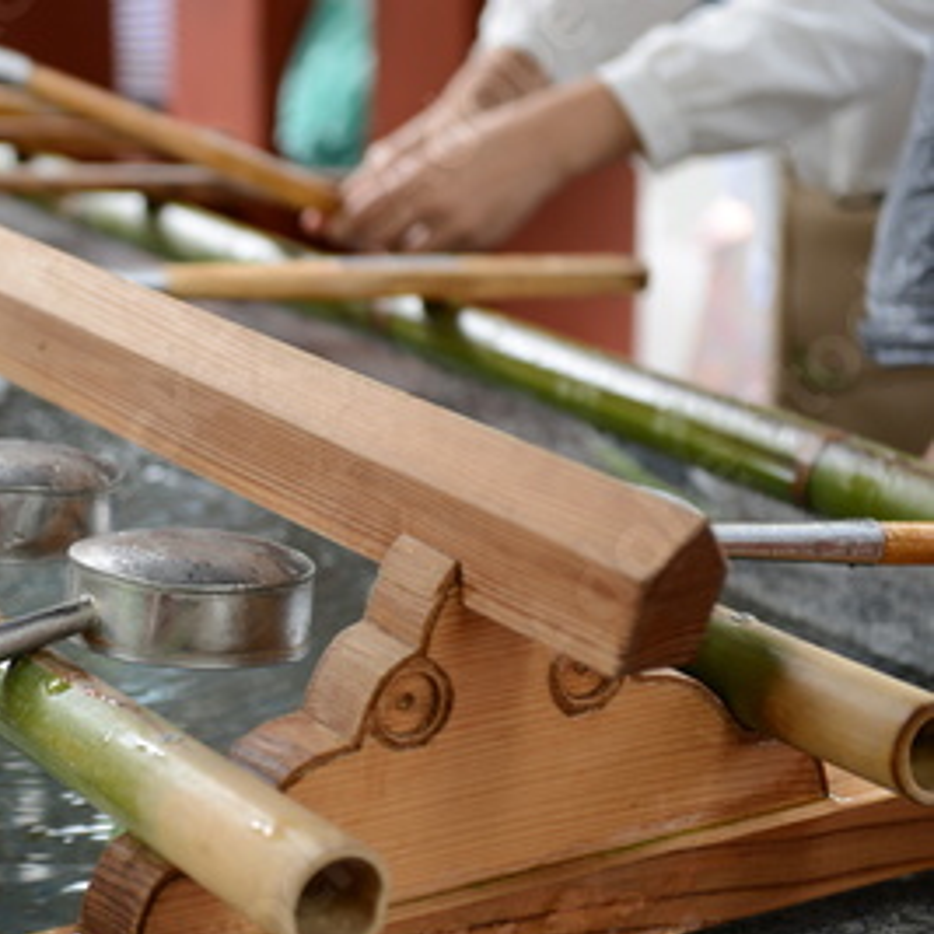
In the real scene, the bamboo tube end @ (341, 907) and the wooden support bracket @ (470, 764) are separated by 12 centimetres, point to point.
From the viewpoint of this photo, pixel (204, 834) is 119 centimetres away.
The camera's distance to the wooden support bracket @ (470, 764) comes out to 128 centimetres.
